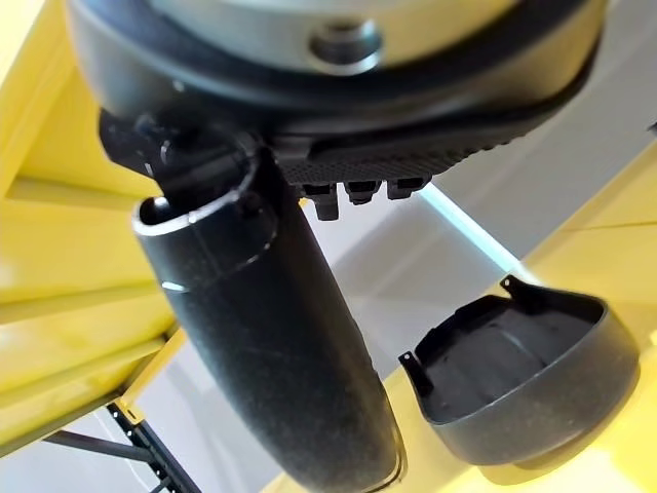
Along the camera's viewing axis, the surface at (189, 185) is 6 cm out.
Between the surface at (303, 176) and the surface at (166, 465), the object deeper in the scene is the surface at (166, 465).
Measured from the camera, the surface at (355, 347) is 7 cm away.
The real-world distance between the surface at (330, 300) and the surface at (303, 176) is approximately 3 cm.
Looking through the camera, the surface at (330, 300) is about 7 cm away.
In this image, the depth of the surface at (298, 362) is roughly 6 cm.
